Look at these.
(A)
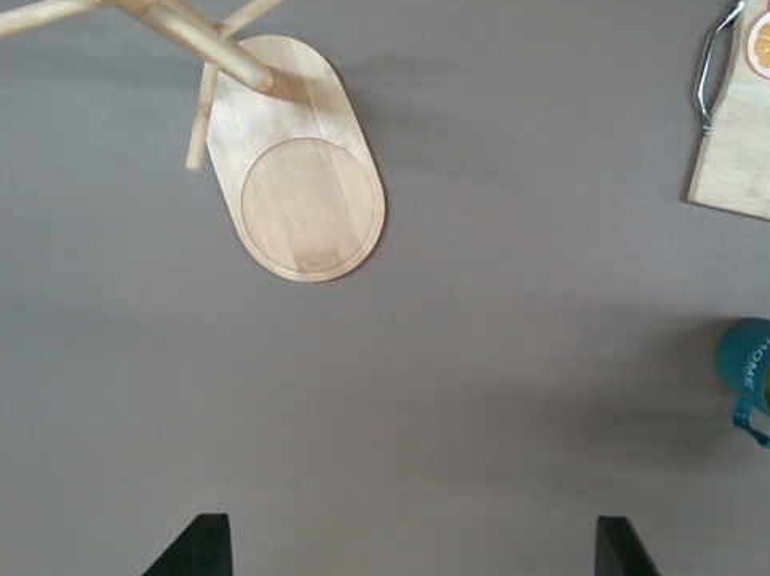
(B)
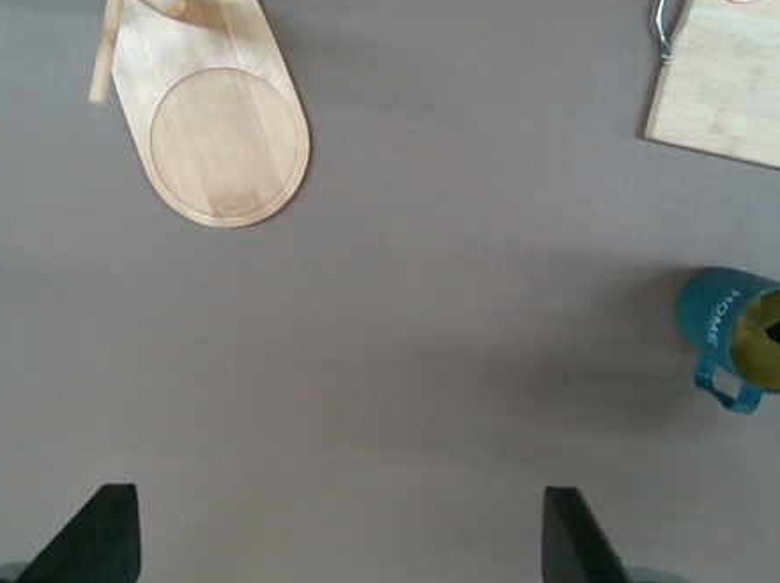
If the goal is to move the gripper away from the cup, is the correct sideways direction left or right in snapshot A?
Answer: Left.
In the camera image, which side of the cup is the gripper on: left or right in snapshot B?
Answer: Left.
